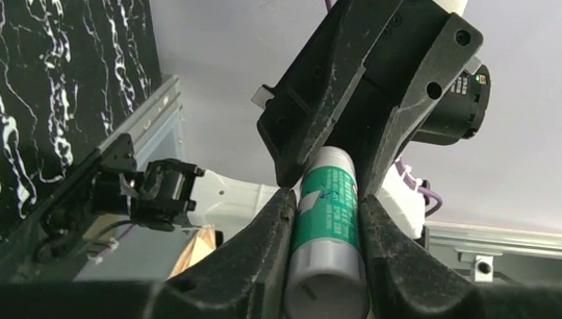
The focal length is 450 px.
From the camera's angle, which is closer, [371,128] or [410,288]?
[410,288]

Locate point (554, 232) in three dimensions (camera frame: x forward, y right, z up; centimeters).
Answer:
(88.0, 56.9, -15.4)

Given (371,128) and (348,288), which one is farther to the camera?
(371,128)

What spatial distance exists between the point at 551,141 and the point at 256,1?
570 mm

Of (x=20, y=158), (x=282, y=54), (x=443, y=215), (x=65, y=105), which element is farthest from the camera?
(x=443, y=215)

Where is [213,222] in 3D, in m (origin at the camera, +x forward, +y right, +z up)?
(0.594, -0.083, -0.080)

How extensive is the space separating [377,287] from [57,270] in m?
0.591

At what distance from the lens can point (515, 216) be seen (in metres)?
0.875

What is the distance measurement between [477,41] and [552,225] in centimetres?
83.5

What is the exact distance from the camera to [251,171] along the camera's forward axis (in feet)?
3.155

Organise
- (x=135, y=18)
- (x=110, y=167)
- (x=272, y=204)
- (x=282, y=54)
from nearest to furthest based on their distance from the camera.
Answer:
1. (x=272, y=204)
2. (x=110, y=167)
3. (x=135, y=18)
4. (x=282, y=54)

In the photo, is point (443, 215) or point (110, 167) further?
point (443, 215)

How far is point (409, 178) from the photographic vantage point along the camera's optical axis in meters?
0.492

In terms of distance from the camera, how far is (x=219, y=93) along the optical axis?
863 millimetres

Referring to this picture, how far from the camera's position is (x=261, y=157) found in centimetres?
93.3

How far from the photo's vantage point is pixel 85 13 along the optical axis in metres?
0.586

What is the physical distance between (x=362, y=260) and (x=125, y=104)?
656 millimetres

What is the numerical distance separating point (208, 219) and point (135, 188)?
0.111 meters

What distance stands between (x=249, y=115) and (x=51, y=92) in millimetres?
392

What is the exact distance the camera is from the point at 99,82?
0.634 meters

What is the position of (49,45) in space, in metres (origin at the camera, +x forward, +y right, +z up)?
(0.529, -0.258, 0.129)

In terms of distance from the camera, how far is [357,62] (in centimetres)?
18.5

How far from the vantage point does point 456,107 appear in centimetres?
29.2
